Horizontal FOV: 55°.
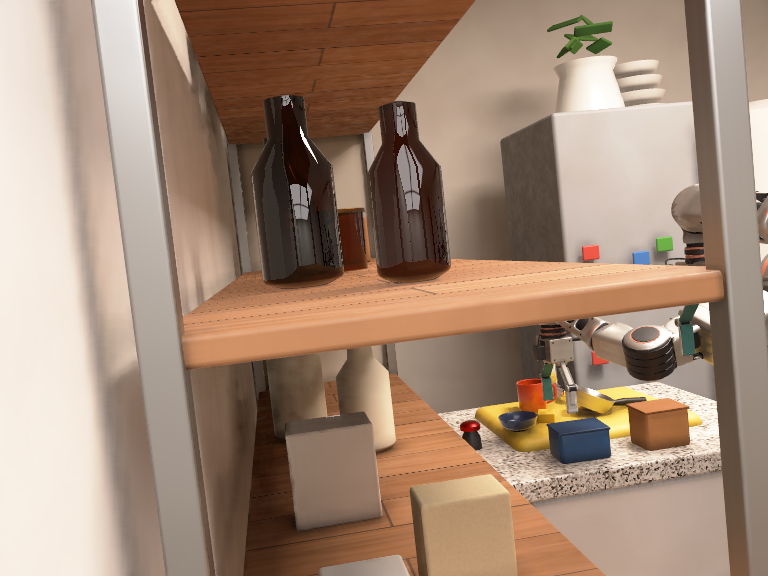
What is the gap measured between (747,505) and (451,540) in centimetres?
45.7

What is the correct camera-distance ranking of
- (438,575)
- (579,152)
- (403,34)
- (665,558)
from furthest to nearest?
(579,152) > (665,558) > (403,34) > (438,575)

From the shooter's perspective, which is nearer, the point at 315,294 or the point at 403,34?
the point at 315,294

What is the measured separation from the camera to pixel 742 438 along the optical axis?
2.142 feet

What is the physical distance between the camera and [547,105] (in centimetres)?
344.1

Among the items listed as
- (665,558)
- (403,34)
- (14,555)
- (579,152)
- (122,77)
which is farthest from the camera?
(579,152)

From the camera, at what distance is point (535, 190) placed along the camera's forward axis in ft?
8.860

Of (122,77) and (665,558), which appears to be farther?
(665,558)

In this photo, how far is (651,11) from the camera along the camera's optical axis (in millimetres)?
3499

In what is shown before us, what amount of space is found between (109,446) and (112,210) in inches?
9.17

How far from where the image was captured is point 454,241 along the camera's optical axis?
3.403 meters

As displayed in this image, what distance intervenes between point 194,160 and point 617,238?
60.23 inches

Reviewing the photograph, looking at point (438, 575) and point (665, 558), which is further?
point (665, 558)

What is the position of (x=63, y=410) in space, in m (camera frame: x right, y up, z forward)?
(-0.206, -0.079, 0.469)

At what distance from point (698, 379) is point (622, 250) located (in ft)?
1.787

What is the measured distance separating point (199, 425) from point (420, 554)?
0.396 meters

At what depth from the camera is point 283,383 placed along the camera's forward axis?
1948 millimetres

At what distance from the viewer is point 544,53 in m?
3.428

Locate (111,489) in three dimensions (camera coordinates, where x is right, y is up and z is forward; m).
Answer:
(-0.211, -0.156, 0.566)

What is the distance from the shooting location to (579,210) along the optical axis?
2.501m

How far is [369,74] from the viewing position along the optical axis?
1.809m

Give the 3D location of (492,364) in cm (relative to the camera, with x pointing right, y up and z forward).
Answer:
(51.3, -36.2, 345.8)

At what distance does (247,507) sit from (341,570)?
1.135 meters
